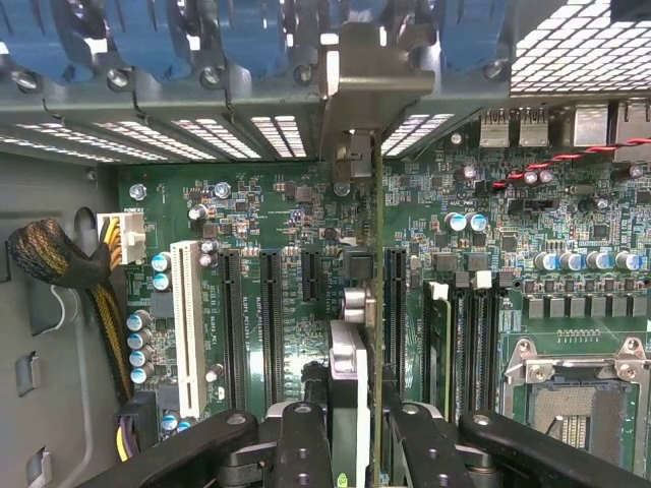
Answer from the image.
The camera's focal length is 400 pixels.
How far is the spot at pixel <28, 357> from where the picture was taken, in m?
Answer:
Approximately 0.147 metres
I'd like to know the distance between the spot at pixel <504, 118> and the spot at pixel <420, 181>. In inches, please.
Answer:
Approximately 1.8 inches
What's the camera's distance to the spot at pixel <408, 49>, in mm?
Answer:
Approximately 83 millimetres
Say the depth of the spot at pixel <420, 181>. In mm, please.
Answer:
Approximately 197 millimetres
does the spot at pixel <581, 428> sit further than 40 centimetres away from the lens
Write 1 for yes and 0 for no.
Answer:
0
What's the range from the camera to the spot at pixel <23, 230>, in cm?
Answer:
Approximately 13.4 centimetres
